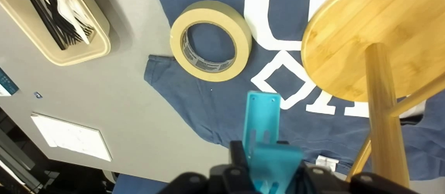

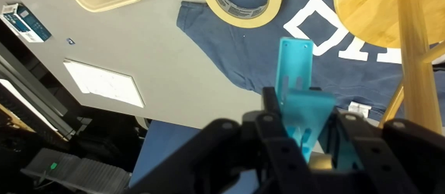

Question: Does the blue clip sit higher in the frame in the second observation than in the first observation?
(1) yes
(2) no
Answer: (1)

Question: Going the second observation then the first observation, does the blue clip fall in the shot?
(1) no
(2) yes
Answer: (2)

